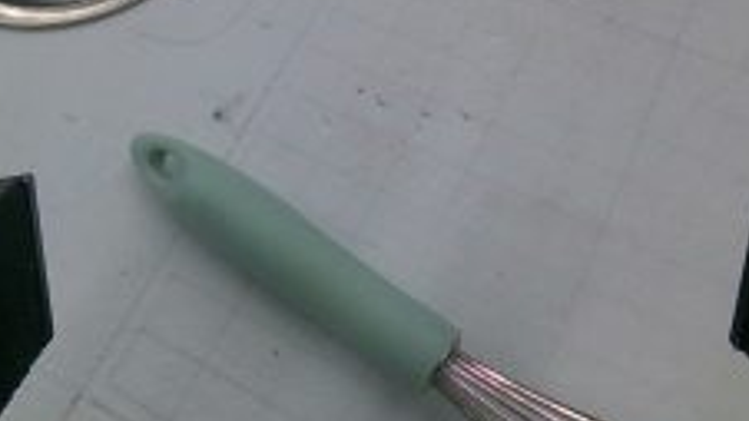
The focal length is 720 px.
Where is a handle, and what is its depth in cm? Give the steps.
Location: (223, 207)
Endpoints: (266, 284), (311, 223)
Apparent size = sqrt((311 - 266)^2 + (284 - 223)^2) = 76 px
Actual size: about 2.3 cm
Distance = focal length * actual size / apparent size = 720 * 2.3 / 76 = 21.8 cm
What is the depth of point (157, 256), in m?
0.244
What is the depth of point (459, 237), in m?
0.237
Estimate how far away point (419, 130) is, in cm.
25.5
